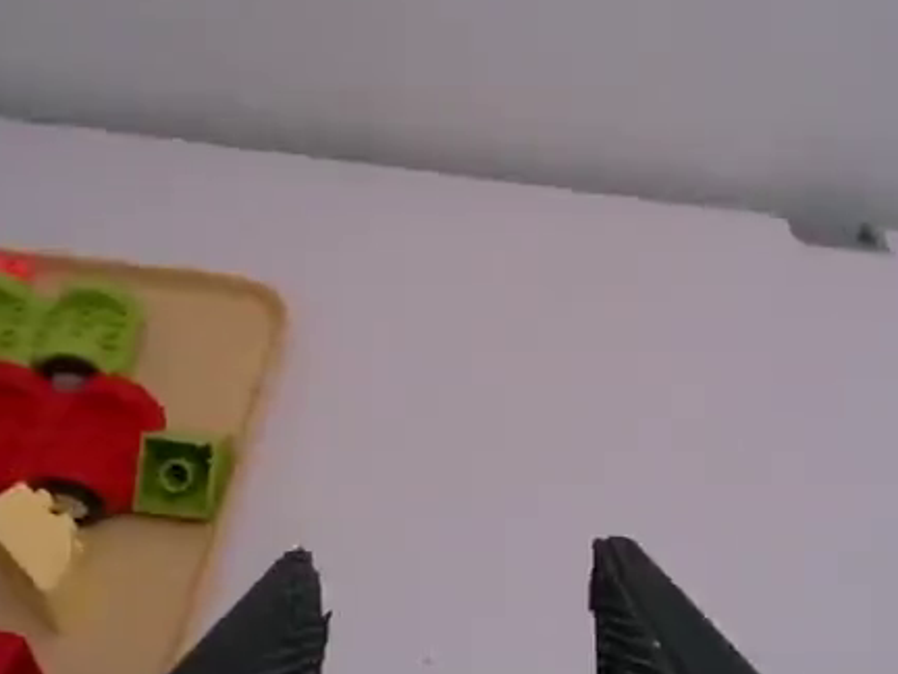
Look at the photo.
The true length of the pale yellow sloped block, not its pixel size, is 4.7 cm.
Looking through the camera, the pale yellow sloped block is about 30.0 cm away.
